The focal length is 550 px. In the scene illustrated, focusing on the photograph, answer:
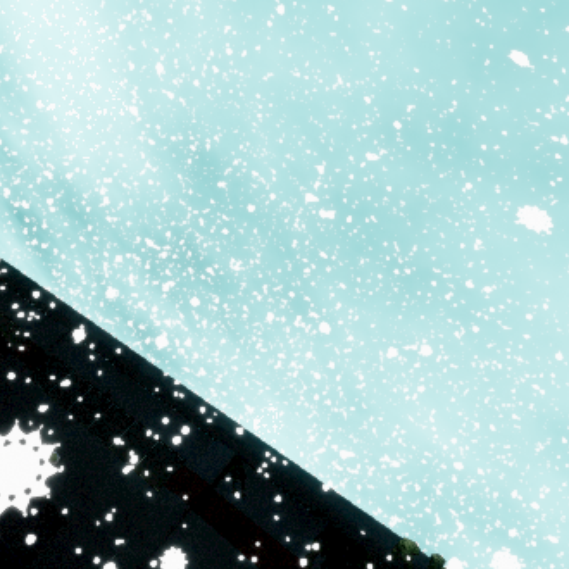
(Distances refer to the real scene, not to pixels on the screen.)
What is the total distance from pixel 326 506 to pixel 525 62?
61.0 feet

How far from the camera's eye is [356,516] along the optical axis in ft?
64.2

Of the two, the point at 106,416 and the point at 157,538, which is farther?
the point at 106,416

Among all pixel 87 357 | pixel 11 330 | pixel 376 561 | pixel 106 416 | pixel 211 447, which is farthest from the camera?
pixel 11 330

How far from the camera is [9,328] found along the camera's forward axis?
27854 millimetres

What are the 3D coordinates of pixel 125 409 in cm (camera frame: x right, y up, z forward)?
(-681, -521, 2368)

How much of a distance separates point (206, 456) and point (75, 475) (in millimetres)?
5199

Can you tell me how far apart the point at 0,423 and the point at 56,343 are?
14.1ft

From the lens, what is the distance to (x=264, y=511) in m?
20.2

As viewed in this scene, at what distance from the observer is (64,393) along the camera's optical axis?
24.7m

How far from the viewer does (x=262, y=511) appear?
20210 mm

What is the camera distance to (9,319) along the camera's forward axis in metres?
28.2

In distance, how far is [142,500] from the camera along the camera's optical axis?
2089 centimetres

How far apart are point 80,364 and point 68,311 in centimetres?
355

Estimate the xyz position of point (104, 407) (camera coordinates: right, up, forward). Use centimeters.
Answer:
(-780, -521, 2399)

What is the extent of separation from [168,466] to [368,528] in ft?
25.5

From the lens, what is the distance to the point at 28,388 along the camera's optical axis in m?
25.0

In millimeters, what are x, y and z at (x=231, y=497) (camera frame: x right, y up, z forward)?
(-1964, -7597, 20643)

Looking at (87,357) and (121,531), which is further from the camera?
(87,357)

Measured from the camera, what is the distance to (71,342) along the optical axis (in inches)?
1047

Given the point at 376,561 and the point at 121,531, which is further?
the point at 121,531

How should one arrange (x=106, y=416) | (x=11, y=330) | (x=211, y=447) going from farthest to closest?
1. (x=11, y=330)
2. (x=106, y=416)
3. (x=211, y=447)

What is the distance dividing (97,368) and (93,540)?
300 inches
